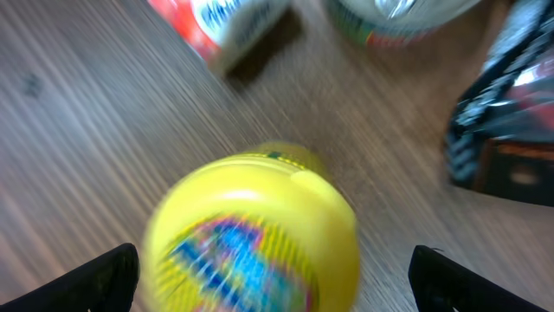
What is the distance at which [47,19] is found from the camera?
0.161 metres

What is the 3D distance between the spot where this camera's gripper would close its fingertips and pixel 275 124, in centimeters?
7.7

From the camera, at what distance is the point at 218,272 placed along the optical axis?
0.069 metres

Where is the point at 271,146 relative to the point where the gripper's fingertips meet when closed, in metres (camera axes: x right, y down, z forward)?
(-0.001, -0.039, 0.059)

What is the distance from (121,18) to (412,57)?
0.518 ft

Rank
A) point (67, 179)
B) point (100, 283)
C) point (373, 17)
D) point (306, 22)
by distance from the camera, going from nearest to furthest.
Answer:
point (100, 283) → point (373, 17) → point (306, 22) → point (67, 179)

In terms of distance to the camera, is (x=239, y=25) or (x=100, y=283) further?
(x=239, y=25)

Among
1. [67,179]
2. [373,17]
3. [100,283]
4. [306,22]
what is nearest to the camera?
[100,283]

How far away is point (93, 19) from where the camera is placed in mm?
158

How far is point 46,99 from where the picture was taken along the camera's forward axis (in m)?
0.167

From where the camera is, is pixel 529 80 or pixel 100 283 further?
pixel 529 80

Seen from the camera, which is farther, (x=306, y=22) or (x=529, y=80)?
(x=306, y=22)

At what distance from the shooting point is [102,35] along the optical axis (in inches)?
6.23

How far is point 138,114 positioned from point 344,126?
11.7cm

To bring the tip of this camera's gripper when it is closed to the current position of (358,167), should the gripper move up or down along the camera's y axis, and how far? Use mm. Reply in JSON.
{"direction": "up", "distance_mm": 28}

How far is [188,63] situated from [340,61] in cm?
8.2

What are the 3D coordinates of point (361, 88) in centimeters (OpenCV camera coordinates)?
(4.5, -3.4, 14.4)

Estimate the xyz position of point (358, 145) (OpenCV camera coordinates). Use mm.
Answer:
(44, -5, 148)

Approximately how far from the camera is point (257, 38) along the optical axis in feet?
0.462

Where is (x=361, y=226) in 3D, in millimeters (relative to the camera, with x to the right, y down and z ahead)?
(47, 39, 152)

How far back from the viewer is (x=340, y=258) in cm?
7.7

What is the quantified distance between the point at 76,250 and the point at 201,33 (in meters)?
0.157

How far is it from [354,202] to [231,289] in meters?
0.099

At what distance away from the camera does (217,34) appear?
11.8cm

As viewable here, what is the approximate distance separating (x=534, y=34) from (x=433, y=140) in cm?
5.8

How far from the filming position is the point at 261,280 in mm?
68

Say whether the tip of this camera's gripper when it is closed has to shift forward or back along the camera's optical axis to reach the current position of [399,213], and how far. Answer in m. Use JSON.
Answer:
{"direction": "forward", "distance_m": 0.054}
